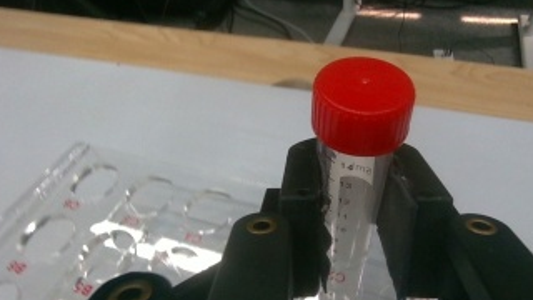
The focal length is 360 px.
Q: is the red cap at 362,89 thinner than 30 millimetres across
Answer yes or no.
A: Yes.
